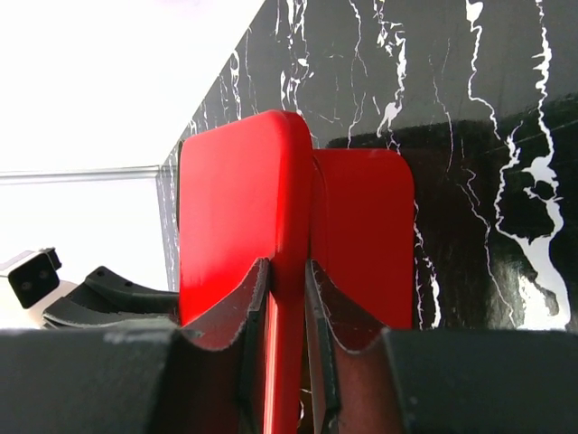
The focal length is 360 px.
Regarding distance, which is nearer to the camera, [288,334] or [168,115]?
[288,334]

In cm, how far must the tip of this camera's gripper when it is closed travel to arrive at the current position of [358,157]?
6.3

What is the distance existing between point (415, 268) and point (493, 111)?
0.082m

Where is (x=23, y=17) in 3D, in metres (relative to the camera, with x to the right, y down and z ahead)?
(-0.253, -0.191, 0.330)

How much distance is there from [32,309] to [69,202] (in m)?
0.748

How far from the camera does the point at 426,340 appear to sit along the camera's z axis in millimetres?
33

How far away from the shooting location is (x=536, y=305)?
130 mm

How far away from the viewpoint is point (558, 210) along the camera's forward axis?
0.396 feet

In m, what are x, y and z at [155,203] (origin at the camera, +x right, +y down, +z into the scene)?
(-0.410, -0.051, 1.058)

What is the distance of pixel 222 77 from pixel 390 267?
0.336m

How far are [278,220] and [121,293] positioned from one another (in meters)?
0.263

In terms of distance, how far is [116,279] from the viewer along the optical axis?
0.347 metres

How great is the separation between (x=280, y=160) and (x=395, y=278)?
0.085 meters

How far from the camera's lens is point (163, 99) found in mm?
551

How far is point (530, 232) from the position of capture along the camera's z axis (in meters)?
0.130

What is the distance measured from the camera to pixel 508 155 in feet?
0.441

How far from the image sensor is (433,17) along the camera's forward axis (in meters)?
0.157

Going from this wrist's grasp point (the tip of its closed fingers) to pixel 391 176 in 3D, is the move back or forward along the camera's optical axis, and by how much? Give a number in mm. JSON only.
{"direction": "forward", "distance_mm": 20}

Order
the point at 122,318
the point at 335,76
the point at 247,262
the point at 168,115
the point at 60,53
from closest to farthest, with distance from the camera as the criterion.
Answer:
the point at 247,262 < the point at 335,76 < the point at 122,318 < the point at 60,53 < the point at 168,115

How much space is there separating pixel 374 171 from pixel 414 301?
7.2 cm

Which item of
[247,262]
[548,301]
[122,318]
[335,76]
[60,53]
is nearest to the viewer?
[548,301]

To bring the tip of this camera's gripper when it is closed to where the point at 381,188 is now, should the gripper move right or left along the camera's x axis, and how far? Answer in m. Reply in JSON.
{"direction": "right", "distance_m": 0.044}

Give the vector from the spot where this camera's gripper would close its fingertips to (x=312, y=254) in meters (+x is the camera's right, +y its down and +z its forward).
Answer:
(0.010, -0.005, 0.002)

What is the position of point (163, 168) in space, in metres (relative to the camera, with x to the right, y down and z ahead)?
(-0.322, -0.131, 0.884)

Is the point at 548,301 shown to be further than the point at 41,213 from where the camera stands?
No

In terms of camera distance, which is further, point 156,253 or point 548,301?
point 156,253

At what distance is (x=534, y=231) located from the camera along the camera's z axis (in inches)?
5.06
